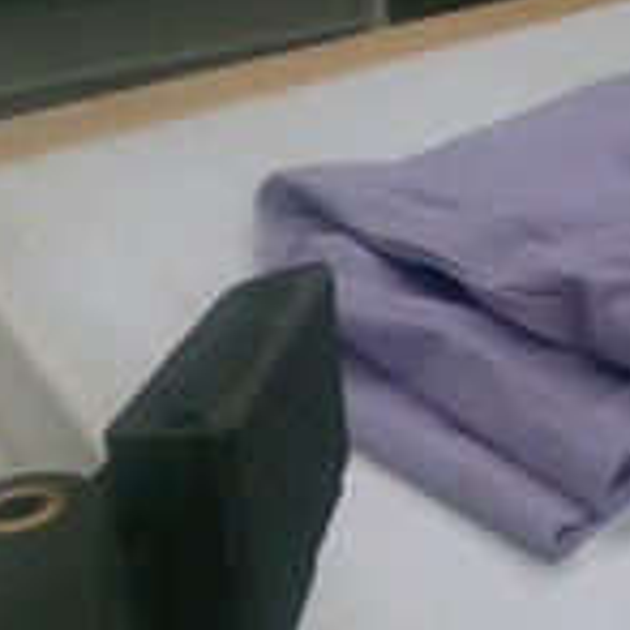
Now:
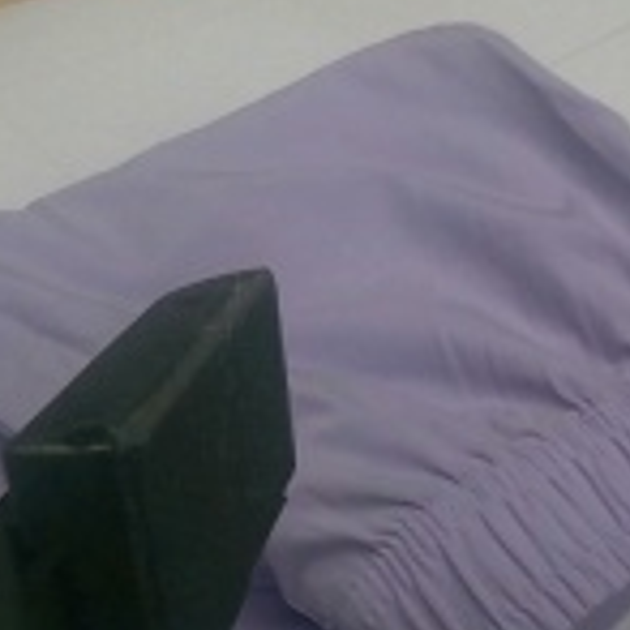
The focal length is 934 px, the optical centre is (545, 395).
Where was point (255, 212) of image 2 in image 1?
[535, 162]
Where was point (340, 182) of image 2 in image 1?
[588, 148]
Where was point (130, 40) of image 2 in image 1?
[417, 95]
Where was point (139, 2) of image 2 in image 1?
[418, 75]
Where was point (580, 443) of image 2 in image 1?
out of view
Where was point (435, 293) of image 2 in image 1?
out of view
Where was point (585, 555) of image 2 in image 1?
out of view
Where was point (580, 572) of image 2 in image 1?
out of view
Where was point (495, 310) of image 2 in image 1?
out of view
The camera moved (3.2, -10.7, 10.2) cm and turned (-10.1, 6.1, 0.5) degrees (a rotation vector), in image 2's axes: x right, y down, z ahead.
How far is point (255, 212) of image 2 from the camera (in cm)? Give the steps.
In image 1: (535, 162)
Lens distortion: small
Corrected for the turn = (535, 162) rotated by (10.1, -6.1, -0.5) degrees = (428, -25)
Parallax in y = -25 - 212 = -237 px
Pixels from centre = -25 - 395 = -420 px
Depth = (focal length * move down - pixels from centre * move ahead) / parallax = (934 * (-10.7) - (-420) * 10.2) / (-237) = (-9993.8 - (-4284)) / (-237) = -5709.8 / (-237) = 24.1 cm
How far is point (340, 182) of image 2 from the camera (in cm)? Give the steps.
In image 1: (588, 148)
Lens distortion: small
Corrected for the turn = (588, 148) rotated by (10.1, -6.1, -0.5) degrees = (485, -39)
Parallax in y = -39 - 182 = -221 px
Pixels from centre = -39 - 395 = -434 px
Depth = (focal length * move down - pixels from centre * move ahead) / parallax = (934 * (-10.7) - (-434) * 10.2) / (-221) = (-9993.8 - (-4426.8)) / (-221) = -5567 / (-221) = 25.2 cm
